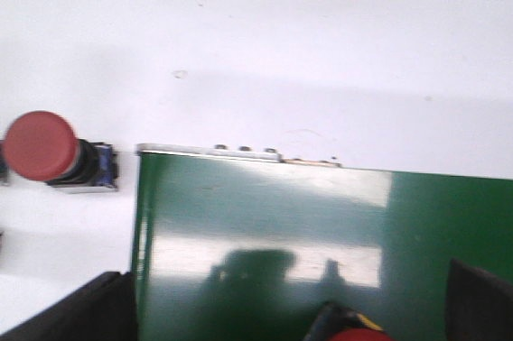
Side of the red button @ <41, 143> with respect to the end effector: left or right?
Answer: In this image, the red button @ <41, 143> sits on the gripper's left.
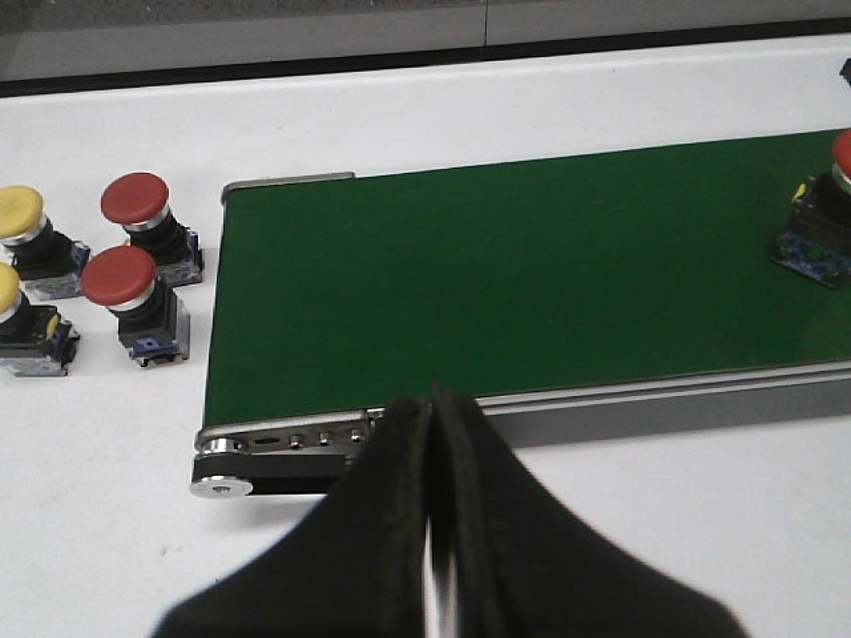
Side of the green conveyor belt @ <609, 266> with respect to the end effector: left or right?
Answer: In this image, the green conveyor belt @ <609, 266> sits on the gripper's right.
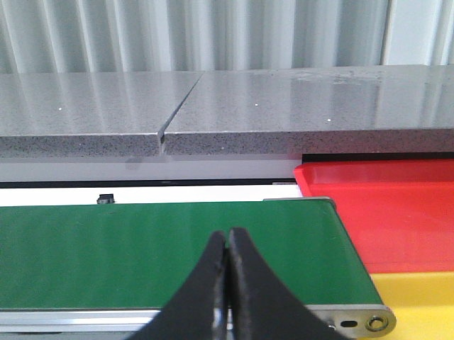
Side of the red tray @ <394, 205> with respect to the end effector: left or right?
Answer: In this image, the red tray @ <394, 205> sits on the gripper's right.
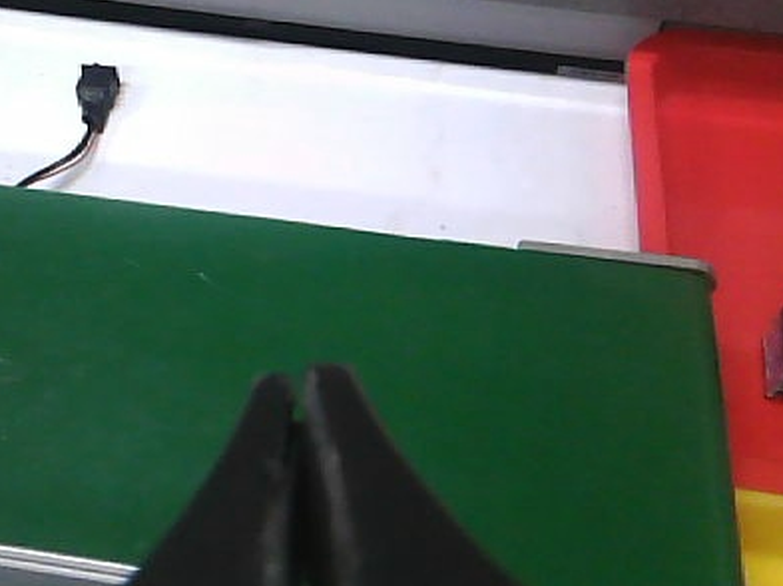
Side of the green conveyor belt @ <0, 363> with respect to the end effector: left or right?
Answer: In this image, the green conveyor belt @ <0, 363> sits on the gripper's left.
